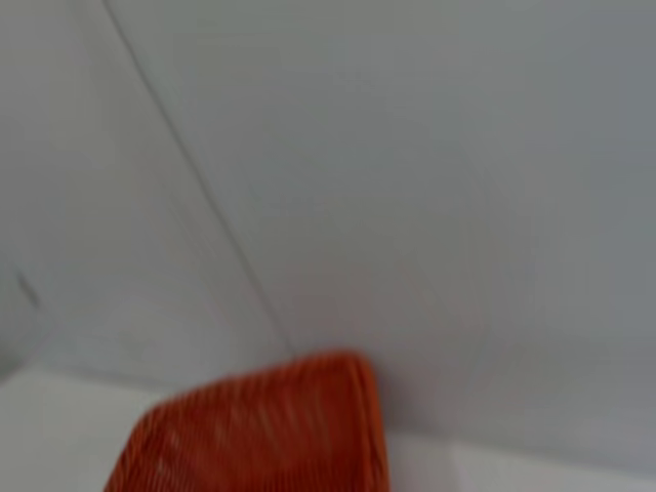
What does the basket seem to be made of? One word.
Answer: Plastic
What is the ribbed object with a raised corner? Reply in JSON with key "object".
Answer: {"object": "basket"}
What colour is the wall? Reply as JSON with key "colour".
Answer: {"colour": "grey"}
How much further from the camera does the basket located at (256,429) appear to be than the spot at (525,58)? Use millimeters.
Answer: 240 millimetres.
